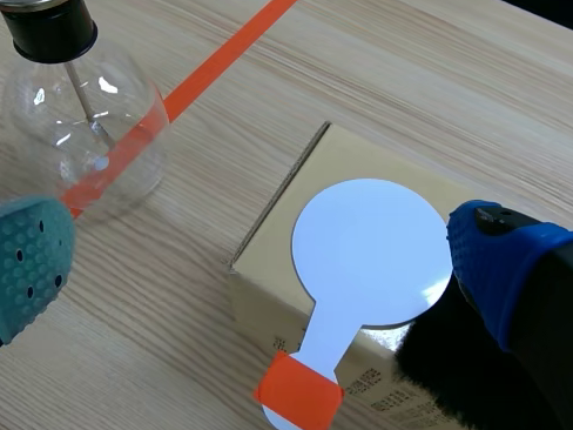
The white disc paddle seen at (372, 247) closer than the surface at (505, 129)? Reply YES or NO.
YES
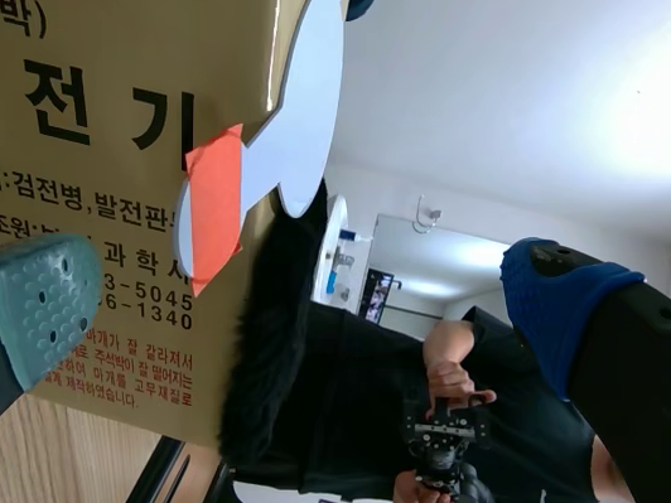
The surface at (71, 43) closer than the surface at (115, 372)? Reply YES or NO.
YES
